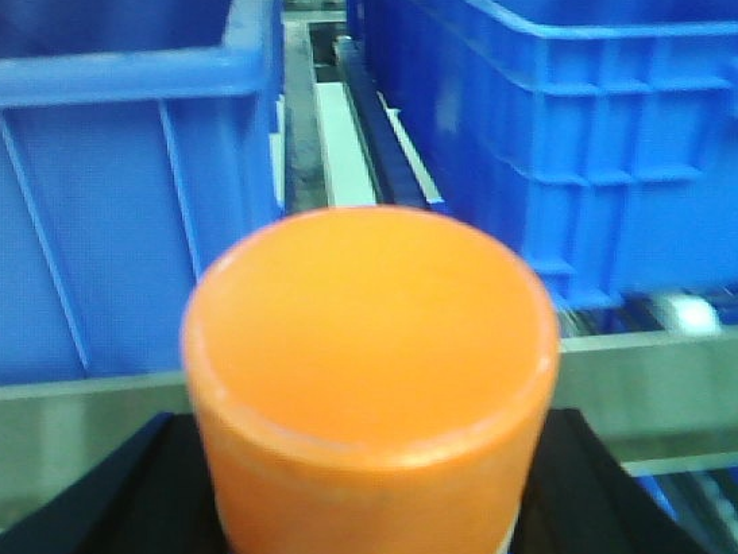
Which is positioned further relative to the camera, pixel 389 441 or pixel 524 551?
pixel 524 551

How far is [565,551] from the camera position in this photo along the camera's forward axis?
0.249 ft

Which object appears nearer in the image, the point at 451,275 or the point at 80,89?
the point at 451,275

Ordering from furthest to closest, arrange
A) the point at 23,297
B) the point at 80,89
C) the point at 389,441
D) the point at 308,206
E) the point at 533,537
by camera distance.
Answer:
1. the point at 308,206
2. the point at 23,297
3. the point at 80,89
4. the point at 533,537
5. the point at 389,441

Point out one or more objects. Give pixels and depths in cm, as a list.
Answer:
- orange cylinder (369, 376): 7.3 cm

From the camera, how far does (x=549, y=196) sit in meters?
0.359

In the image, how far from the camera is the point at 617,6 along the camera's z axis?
2.320 ft

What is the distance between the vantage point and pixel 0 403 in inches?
12.32

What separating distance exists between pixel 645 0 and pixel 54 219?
0.653m

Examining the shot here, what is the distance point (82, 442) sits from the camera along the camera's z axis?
0.327m

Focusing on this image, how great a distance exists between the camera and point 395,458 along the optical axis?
0.223 ft

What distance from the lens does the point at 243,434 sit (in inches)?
2.76

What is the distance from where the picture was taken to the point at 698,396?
1.183ft

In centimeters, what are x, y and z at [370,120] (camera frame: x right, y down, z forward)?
(0.1, -16.0, 67.9)

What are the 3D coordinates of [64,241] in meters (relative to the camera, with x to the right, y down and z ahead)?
(-0.136, -0.016, 0.297)

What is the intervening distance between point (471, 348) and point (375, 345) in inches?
0.44

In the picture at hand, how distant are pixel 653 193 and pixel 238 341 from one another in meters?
0.337

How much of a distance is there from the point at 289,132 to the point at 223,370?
555 mm
